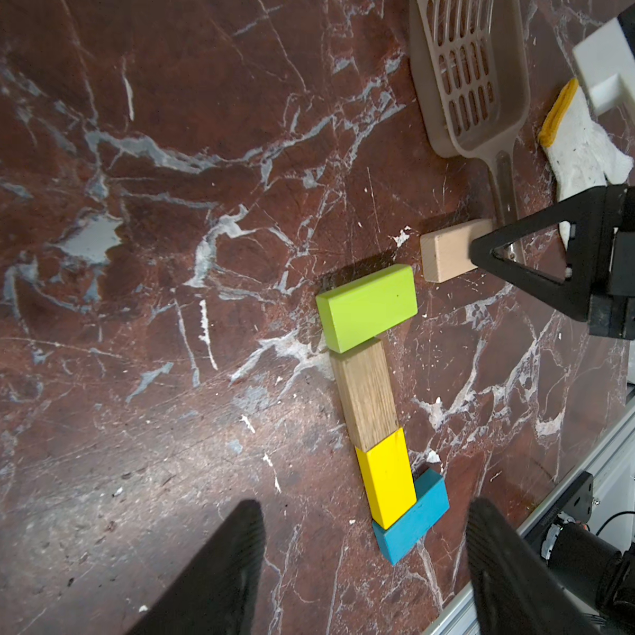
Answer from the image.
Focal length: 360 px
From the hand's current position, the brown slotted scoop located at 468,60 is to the right.
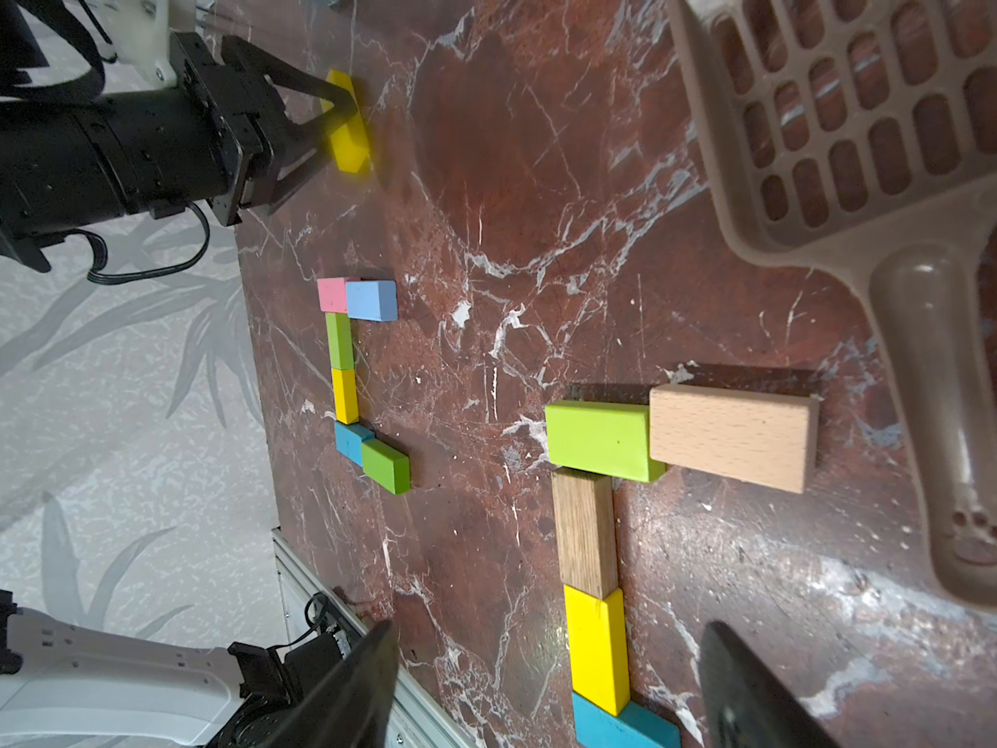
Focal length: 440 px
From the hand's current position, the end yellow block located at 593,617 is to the right.
